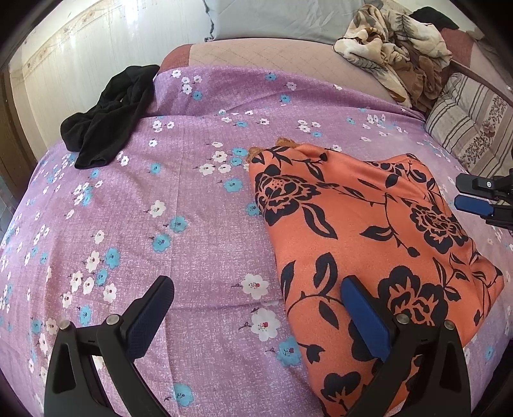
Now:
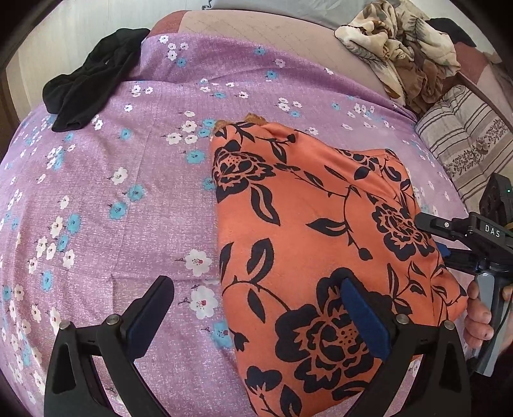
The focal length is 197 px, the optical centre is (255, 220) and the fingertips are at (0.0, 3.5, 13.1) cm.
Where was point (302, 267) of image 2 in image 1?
[364, 273]
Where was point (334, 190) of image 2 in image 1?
[374, 199]
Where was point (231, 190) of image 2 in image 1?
[283, 212]
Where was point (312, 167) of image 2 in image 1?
[348, 181]
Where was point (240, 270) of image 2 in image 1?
[306, 285]
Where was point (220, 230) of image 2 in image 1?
[278, 252]
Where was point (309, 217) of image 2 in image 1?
[361, 227]
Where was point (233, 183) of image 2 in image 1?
[283, 205]
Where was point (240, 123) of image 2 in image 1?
[276, 148]
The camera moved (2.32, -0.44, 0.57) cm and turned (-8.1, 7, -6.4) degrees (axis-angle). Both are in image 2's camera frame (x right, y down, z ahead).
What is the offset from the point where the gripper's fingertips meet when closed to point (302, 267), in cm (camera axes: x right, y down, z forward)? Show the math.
Match in image 1: (364, 273)
Lens distortion: too large to triangulate
Estimated depth ≈ 11.1 cm
Right of the camera ≈ 2.8 cm
Down from the camera ≈ 2.8 cm
From the fingertips = (right, down, depth) - fingertips = (2.8, 2.8, 11.1) - (0.0, 3.5, 13.1) = (2.8, -0.7, -2.0) cm
Would the fingertips close on that exact spot? maybe
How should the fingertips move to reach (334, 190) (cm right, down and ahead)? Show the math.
Match in image 1: (374, 199)
Lens distortion: too large to triangulate
Estimated depth ≈ 15.6 cm
Right of the camera ≈ 6.6 cm
Down from the camera ≈ -2.6 cm
From the fingertips = (right, down, depth) - fingertips = (6.6, -2.6, 15.6) - (0.0, 3.5, 13.1) = (6.6, -6.1, 2.5) cm
Would the fingertips close on that exact spot? no
